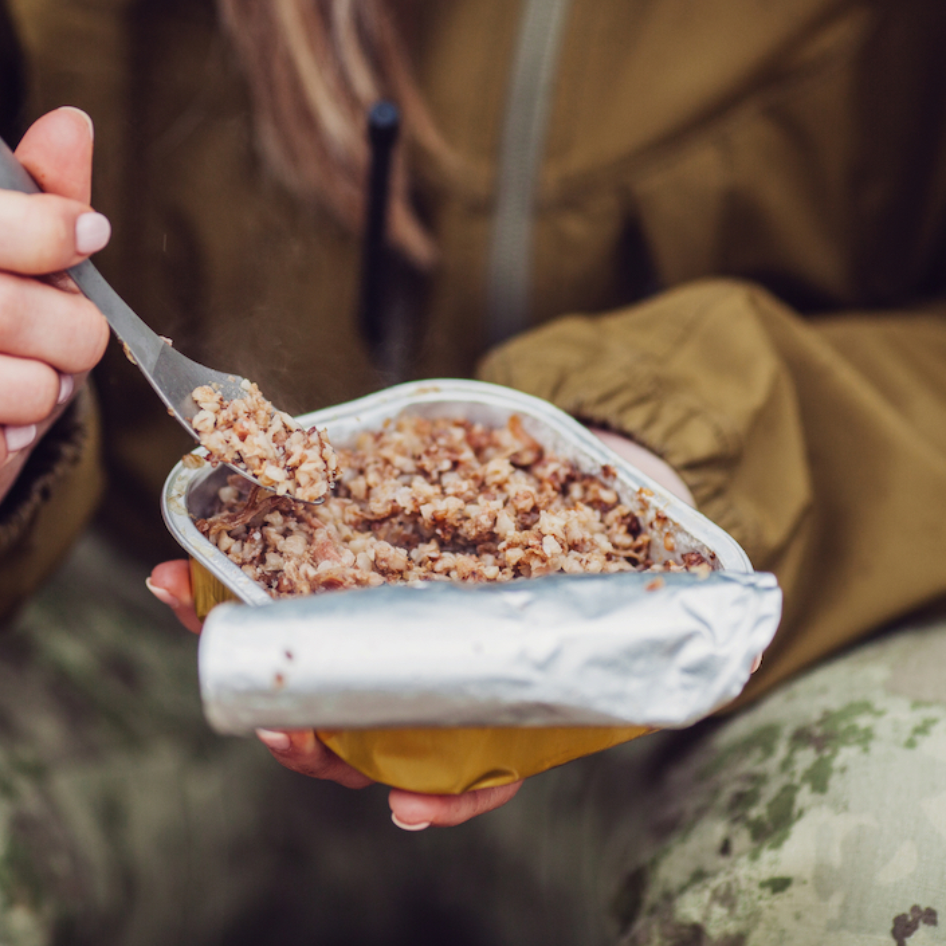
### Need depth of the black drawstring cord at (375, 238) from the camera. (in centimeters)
42.9 cm

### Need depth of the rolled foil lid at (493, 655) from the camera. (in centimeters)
26.0 cm

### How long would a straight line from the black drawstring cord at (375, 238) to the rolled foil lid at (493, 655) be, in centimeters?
20.0 cm

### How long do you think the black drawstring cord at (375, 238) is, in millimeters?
90 mm

